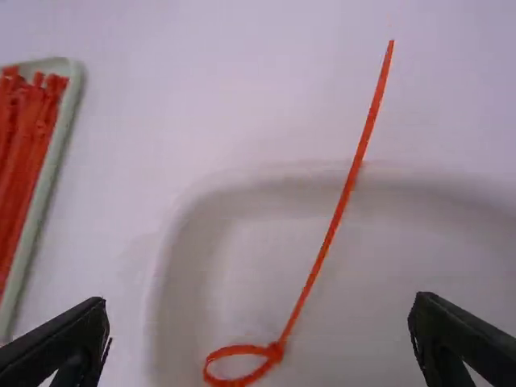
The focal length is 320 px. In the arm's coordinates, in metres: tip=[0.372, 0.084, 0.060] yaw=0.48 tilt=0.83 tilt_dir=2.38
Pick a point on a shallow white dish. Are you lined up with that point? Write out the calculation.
Shallow white dish: at (420, 229)
Where the gripper would land, going straight down: (316, 307)
Gap right in the image ≈ 0.059 m
Gap up in the image ≈ 0.039 m
Image right, in the arm's axes = (cos(yaw), sin(yaw)) = (cos(0.48), sin(0.48)) = (0.887, 0.462)
Image up, in the arm's axes = (-sin(yaw), cos(yaw)) = (-0.462, 0.887)
Move = gap right · image right + gap up · image up = 0.059 · (0.887, 0.462) + 0.039 · (-0.462, 0.887) = (0.034, 0.062) m
Goal = tip + move = (0.372, 0.084) + (0.034, 0.062) = (0.406, 0.146) m
Distance to move = √(0.034² + 0.062²) = 0.071 m
Lined up (within 0.02 m)? 0.071 ≥ 0.02, so no
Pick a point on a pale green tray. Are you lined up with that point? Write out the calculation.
Pale green tray: at (61, 66)
Where the gripper would land, going straight down: (316, 307)
Gap right in the image ≈ -0.238 m
Gap up in the image ≈ 0.228 m
Image right, in the arm's axes = (cos(yaw), sin(yaw)) = (cos(0.48), sin(0.48)) = (0.887, 0.462)
Image up, in the arm's axes = (-sin(yaw), cos(yaw)) = (-0.462, 0.887)
Move = gap right · image right + gap up · image up = -0.238 · (0.887, 0.462) + 0.228 · (-0.462, 0.887) = (-0.316, 0.092) m
Goal = tip + move = (0.372, 0.084) + (-0.316, 0.092) = (0.056, 0.176) m
Distance to move = √((-0.316)² + 0.092²) = 0.329 m
Lined up (within 0.02 m)? 0.329 ≥ 0.02, so no
